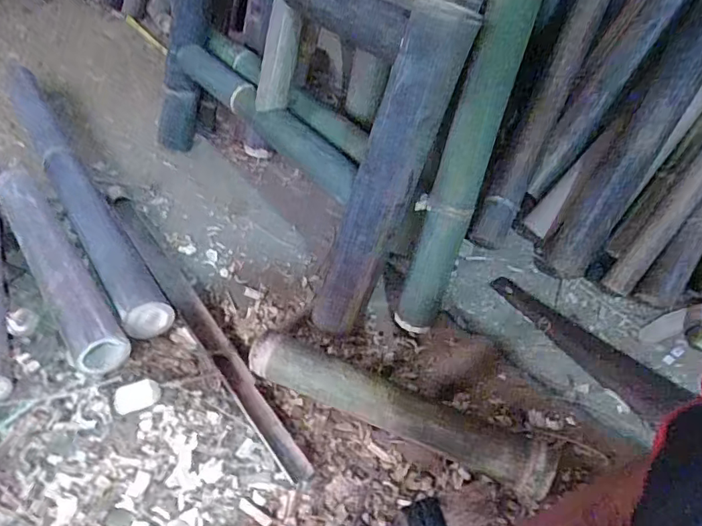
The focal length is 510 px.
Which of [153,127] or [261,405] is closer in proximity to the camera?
[261,405]

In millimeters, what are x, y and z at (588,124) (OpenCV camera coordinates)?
(438, -256, 936)

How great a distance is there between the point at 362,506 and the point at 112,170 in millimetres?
841

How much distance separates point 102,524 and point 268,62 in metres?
0.662

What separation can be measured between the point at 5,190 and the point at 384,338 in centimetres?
73.5

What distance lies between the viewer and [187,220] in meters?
0.976

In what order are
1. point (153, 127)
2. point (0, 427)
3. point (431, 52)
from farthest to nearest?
point (153, 127)
point (0, 427)
point (431, 52)

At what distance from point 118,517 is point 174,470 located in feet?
0.245

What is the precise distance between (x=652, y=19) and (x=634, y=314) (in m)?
0.498

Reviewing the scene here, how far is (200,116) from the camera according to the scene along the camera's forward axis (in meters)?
1.167

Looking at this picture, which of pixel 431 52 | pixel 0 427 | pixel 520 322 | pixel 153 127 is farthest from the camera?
pixel 153 127

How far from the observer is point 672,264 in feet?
2.765

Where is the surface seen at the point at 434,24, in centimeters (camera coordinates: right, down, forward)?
(8.7, -24.8, 52.9)

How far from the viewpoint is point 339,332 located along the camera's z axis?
78.5 cm

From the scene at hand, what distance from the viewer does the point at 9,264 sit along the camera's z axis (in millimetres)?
871

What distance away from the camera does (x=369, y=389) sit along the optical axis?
2.175ft

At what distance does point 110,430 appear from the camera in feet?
2.197

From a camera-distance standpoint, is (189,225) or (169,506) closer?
(169,506)

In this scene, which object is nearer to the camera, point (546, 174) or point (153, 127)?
point (546, 174)

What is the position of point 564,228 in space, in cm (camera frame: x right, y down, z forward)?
(36.8, -5.9, 87.5)

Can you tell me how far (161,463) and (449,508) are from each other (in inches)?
13.98

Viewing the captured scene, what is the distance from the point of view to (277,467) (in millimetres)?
639

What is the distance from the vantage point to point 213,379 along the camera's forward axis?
28.55 inches
